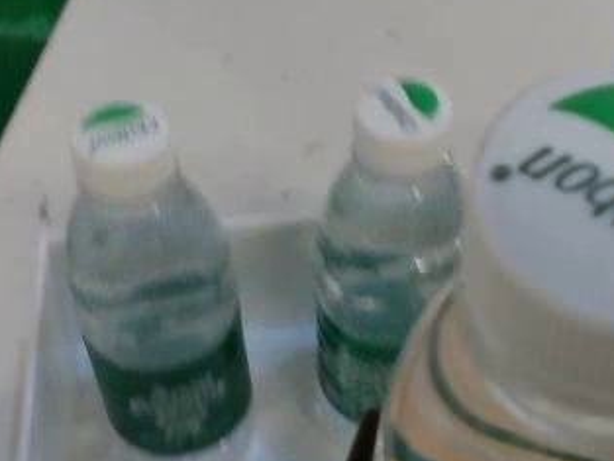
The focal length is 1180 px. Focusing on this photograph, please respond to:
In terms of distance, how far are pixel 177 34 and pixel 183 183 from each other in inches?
12.76

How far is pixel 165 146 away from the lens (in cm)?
36.8

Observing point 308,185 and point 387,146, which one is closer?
point 387,146

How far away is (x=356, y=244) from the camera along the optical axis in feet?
1.320

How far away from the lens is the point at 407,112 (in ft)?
1.219

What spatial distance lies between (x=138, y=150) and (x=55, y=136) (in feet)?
0.976

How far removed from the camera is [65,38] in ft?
2.306

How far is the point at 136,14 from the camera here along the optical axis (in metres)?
0.715

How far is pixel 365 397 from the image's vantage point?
17.97 inches

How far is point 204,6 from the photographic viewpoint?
2.356 feet

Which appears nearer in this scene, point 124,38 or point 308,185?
point 308,185

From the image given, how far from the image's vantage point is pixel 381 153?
0.374 metres

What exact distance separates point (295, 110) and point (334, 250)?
253 mm

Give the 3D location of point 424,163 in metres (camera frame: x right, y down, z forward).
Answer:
(0.037, -0.021, 0.377)

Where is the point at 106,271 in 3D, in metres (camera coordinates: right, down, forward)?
(-0.066, 0.014, 0.392)

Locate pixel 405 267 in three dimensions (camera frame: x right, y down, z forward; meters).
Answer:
(0.033, 0.013, 0.401)

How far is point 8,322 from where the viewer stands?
56.4 centimetres

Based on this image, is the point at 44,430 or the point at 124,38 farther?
the point at 124,38

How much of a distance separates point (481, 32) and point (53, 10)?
1.077 feet

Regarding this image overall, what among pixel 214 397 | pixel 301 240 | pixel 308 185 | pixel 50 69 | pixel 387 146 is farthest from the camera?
pixel 50 69

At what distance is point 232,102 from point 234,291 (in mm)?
244

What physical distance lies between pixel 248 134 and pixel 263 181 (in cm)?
3.7

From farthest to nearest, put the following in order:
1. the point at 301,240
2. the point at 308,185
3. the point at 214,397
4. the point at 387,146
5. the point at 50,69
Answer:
the point at 50,69
the point at 308,185
the point at 301,240
the point at 214,397
the point at 387,146
